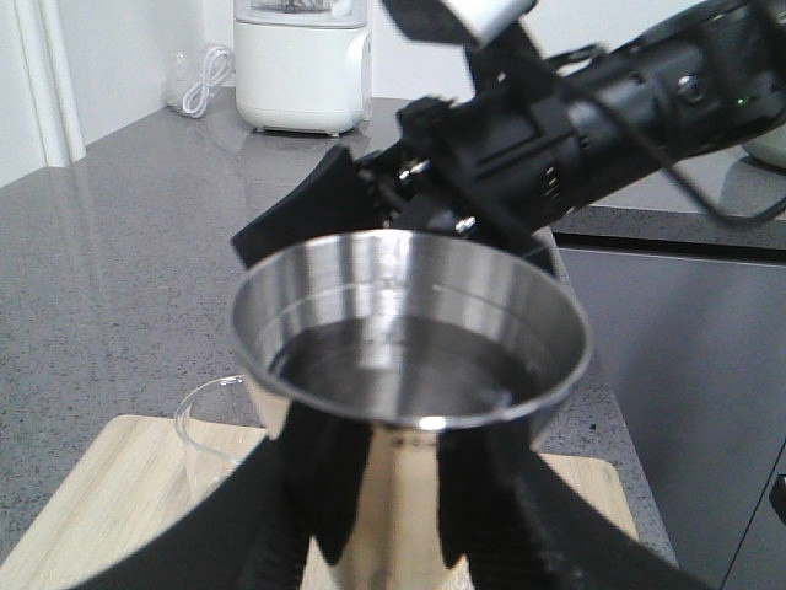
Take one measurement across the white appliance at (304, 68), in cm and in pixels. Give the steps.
True span: about 19.6 cm
Endpoints: (235, 68), (371, 68)
Span in the image = 371 - 235 = 136 px
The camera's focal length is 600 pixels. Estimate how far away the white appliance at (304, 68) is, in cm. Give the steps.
Distance = focal length * true span / span in the image = 600 * 19.6 / 136 = 86.5 cm
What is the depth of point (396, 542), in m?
0.081
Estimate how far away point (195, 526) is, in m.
0.067
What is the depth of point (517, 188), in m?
0.224
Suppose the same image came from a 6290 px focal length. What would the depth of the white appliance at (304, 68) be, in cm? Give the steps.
Distance = focal length * true span / span in the image = 6290 * 19.6 / 136 = 906.5 cm
